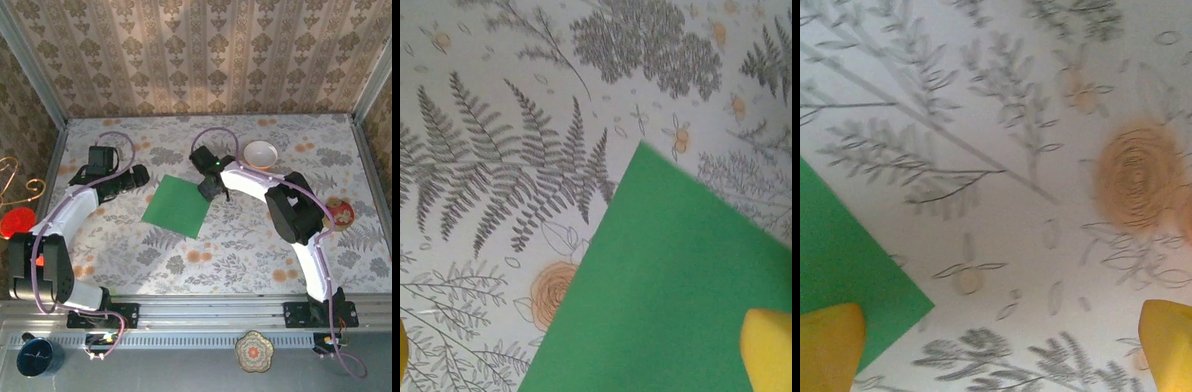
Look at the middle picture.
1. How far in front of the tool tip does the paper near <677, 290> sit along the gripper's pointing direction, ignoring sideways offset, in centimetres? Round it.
The paper near <677, 290> lies ahead of the gripper tips, along the gripper axis, by 12cm.
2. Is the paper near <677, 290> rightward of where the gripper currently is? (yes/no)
Yes.
